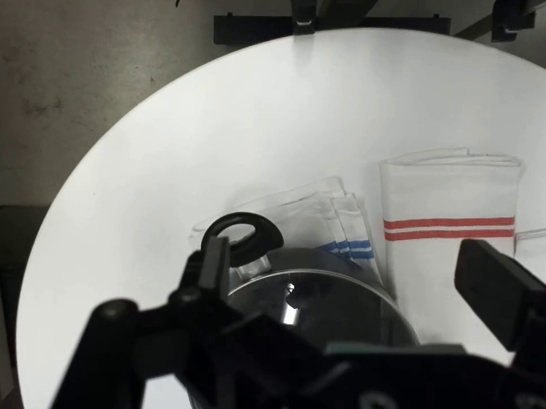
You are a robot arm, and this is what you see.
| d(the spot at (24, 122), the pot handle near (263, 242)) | 127.1 cm. |
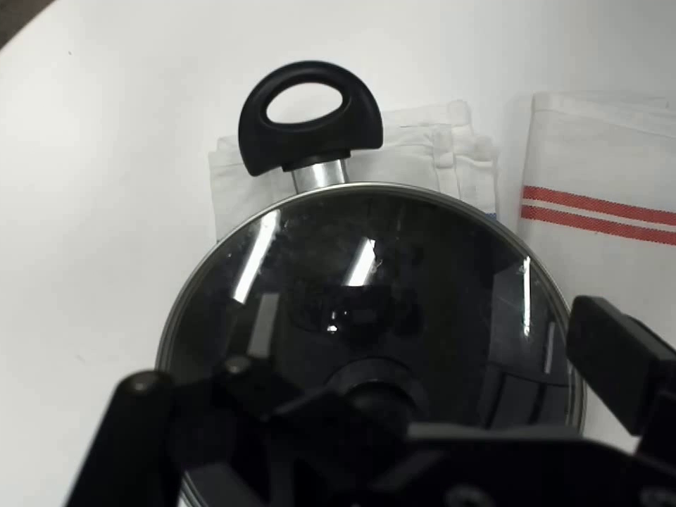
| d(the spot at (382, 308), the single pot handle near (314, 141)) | 10.3 cm. |
